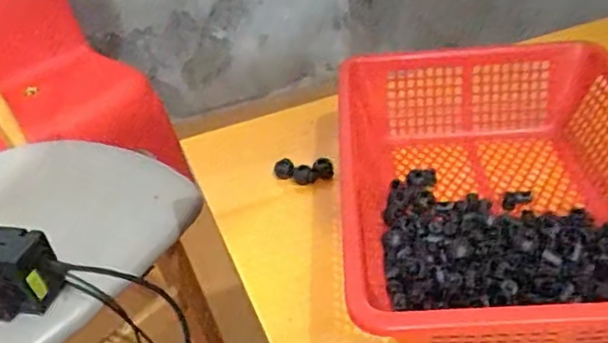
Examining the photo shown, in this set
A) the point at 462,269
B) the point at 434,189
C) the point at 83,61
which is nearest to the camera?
the point at 462,269

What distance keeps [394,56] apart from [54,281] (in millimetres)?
385

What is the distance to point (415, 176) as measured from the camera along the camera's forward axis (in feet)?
1.533

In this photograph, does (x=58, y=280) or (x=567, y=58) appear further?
(x=58, y=280)

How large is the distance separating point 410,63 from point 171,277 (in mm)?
394

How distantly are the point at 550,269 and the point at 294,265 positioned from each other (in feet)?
0.562

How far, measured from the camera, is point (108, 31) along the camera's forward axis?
1.443 m

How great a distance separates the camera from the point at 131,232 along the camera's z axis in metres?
0.668

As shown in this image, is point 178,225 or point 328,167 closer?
point 328,167

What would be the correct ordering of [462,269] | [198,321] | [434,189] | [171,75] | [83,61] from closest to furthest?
1. [462,269]
2. [434,189]
3. [198,321]
4. [83,61]
5. [171,75]

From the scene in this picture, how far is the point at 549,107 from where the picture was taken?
501 millimetres

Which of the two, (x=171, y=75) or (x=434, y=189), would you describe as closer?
(x=434, y=189)

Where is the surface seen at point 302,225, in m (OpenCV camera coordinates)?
(-0.001, 0.042, 0.454)

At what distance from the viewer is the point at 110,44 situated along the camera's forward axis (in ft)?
4.801

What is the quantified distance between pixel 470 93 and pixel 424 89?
4.0cm

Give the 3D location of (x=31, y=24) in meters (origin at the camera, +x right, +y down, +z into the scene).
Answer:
(-0.543, -0.292, 1.147)

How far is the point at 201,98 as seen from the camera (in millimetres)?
1568

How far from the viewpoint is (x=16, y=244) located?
537mm

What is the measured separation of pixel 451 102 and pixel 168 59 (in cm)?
111.5

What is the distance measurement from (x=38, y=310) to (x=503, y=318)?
463mm

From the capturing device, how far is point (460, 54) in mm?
502

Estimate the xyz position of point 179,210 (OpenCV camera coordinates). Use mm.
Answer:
(-145, 46, 670)

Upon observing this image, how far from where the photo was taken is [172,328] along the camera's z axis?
0.688 meters
